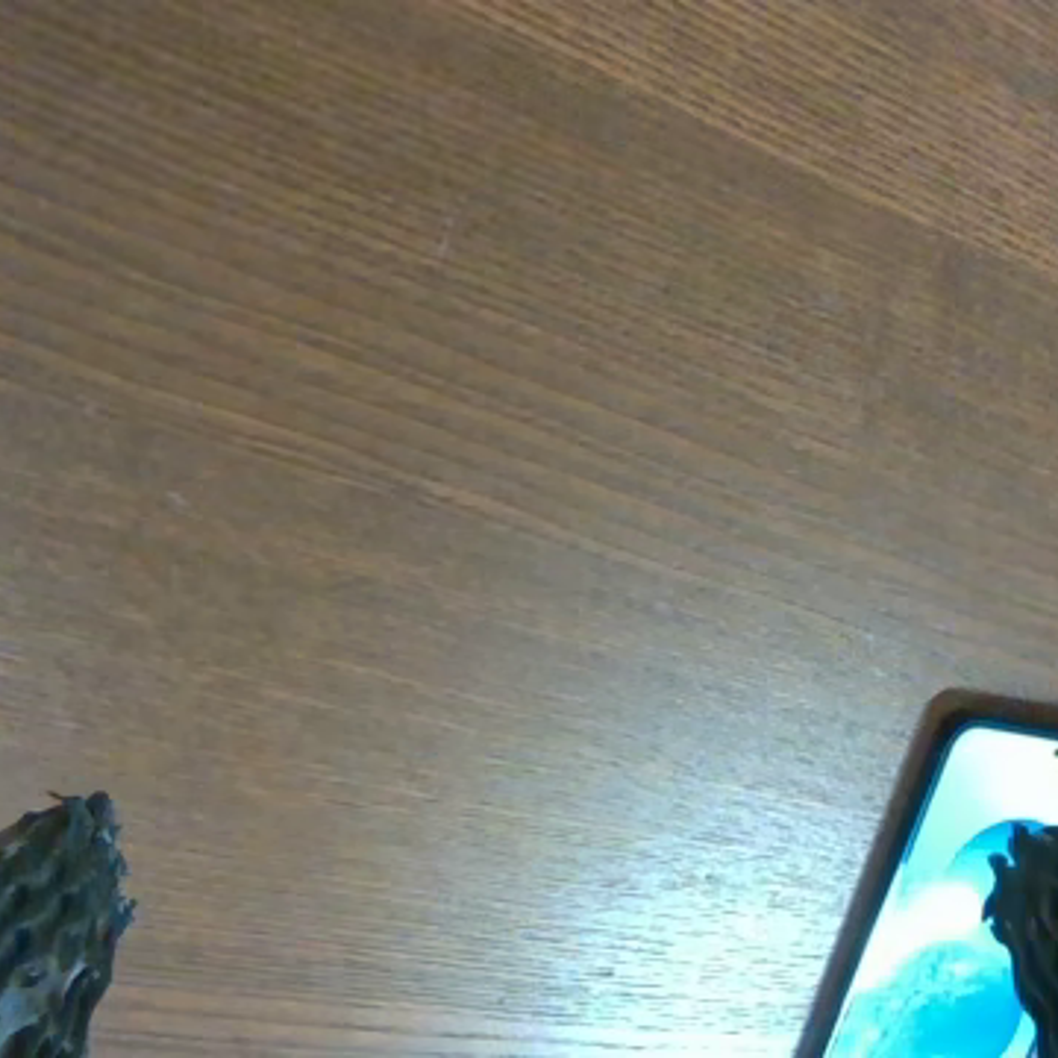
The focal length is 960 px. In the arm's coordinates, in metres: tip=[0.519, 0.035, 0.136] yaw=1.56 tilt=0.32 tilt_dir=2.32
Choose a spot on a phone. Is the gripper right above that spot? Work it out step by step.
Phone: at (927, 997)
Going straight down, the gripper lands at: (439, 531)
Gap right in the picture ≈ 0.149 m
Gap up in the picture ≈ -0.158 m
Picture right, in the arm's axes = (cos(yaw), sin(yaw)) = (cos(1.56), sin(1.56)) = (0.011, 1.000)
Picture up, in the arm's axes = (-sin(yaw), cos(yaw)) = (-1.000, 0.011)
Move = gap right × picture right + gap up × picture up = 0.149 × (0.011, 1.000) + (-0.158) × (-1.000, 0.011) = (0.160, 0.147) m
Goal = tip + move = (0.519, 0.035) + (0.160, 0.147) = (0.679, 0.182) m
Length of the move = √(0.160² + 0.147²) = 0.217 m
Lined up (within 0.02 m)? 0.217 ≥ 0.02, so no
